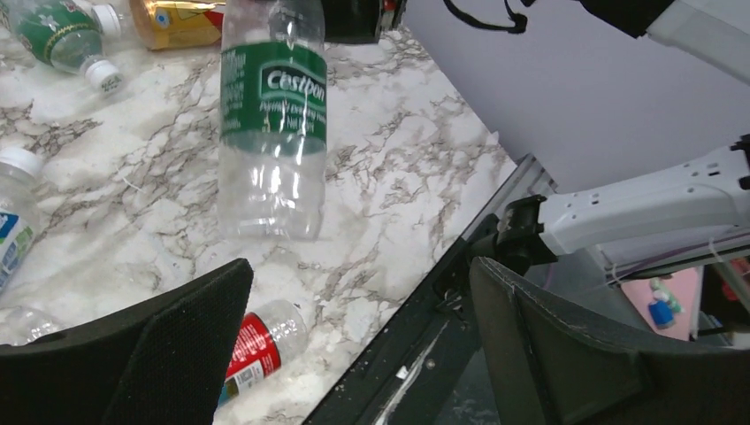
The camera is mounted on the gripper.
Q1. With image x growing to the right, if the target is the green bottle at (x=50, y=26) and the gripper is at the dark green label at (x=271, y=71), is the error (target x minus gripper x) negative or positive?
A1. negative

Q2. The arm must reach the green bottle at (x=50, y=26), starting from the red-and-white label at (x=256, y=360); which direction across the image is that, left or right?
A2. left

Q3. A graduated filter darkens the photo progressively toward its top edge. Which of the yellow bottle at (x=170, y=24) or the red-and-white label at (x=256, y=360) gets darkened more?
A3. the yellow bottle

